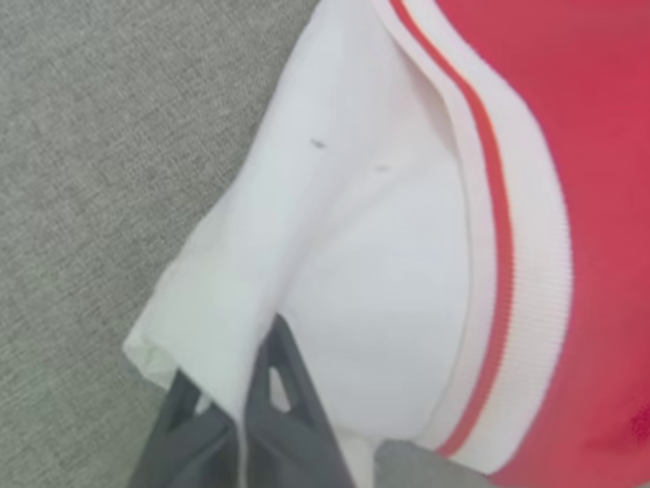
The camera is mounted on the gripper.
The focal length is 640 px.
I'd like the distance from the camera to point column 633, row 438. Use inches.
I'd estimate 5.7 in.
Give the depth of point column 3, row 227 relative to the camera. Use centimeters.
That's 16.7 cm.
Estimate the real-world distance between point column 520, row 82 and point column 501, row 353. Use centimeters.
7.2 cm or so.
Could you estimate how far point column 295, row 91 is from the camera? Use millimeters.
That's 139 mm.
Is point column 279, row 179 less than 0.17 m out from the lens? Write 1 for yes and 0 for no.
1
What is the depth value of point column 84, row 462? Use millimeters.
Estimated at 152 mm.
